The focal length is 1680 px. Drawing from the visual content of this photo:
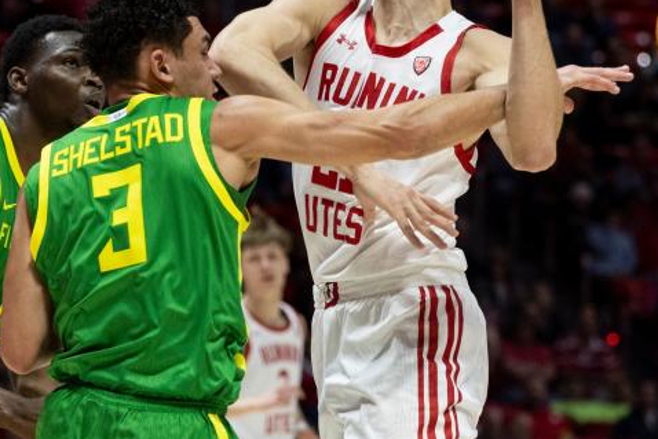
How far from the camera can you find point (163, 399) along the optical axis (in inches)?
146

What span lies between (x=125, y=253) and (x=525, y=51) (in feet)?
3.44

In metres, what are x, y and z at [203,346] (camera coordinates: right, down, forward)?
(-0.28, 0.28, 3.74)

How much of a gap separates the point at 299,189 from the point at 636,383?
9.85 m

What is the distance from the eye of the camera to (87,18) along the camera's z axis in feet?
13.6

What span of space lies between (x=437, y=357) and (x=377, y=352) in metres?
0.16

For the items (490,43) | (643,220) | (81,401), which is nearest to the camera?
(81,401)

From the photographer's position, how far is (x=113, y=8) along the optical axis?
4.02 m

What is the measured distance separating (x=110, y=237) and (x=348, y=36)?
1.20 m

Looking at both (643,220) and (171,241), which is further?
(643,220)

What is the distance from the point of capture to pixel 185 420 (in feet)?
12.1

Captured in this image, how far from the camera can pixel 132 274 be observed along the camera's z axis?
3.71m

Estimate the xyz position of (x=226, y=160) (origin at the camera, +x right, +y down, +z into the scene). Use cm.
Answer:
(-23, -13, 376)

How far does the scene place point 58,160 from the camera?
388cm

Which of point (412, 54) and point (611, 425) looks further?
point (611, 425)

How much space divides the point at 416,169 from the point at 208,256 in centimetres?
96

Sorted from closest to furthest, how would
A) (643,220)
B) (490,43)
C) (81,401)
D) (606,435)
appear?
1. (81,401)
2. (490,43)
3. (606,435)
4. (643,220)

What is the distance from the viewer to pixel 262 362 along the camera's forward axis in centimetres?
822

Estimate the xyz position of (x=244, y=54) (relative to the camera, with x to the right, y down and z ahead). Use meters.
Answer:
(-0.22, -0.43, 4.38)

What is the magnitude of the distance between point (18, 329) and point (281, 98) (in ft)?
2.87

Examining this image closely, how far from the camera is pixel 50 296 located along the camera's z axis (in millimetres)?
3932

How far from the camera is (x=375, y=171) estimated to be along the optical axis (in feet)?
13.4

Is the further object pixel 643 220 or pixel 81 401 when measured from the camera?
pixel 643 220
